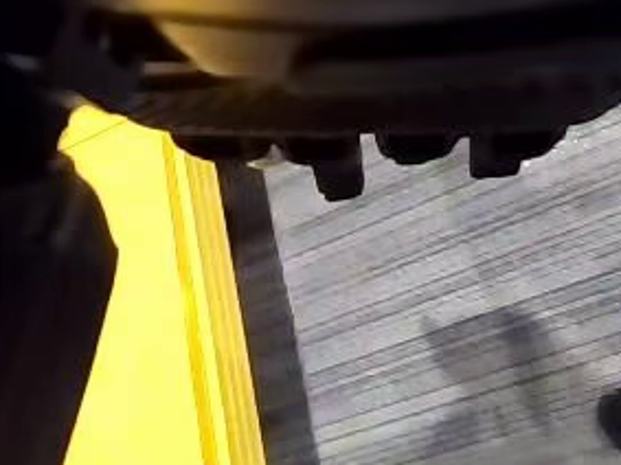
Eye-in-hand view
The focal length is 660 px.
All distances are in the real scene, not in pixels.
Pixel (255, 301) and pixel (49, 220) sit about 63.7cm from each other.
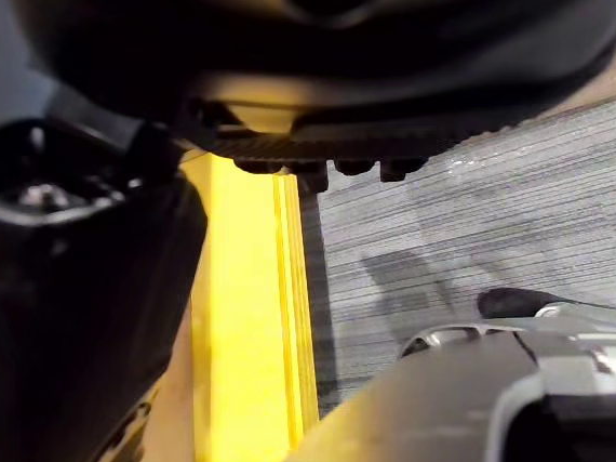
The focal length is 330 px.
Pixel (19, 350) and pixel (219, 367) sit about 51.8cm from each other.
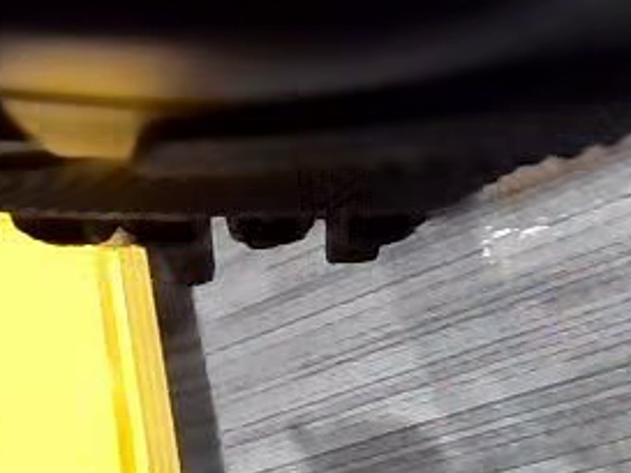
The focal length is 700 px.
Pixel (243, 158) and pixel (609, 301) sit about 57.1cm from each other.
